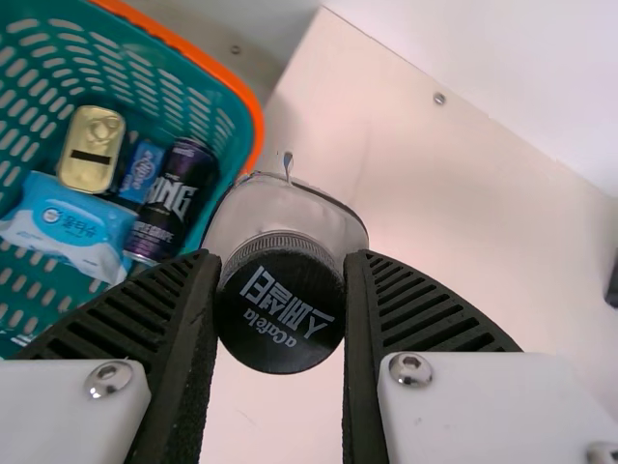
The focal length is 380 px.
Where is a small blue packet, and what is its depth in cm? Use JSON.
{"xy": [80, 229], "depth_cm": 42.4}
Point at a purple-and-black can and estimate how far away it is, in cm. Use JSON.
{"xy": [189, 171], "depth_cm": 44.5}
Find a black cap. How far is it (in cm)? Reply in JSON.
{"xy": [280, 308], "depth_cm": 11.0}
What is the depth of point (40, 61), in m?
0.380
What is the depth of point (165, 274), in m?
0.110
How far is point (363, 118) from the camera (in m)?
0.418
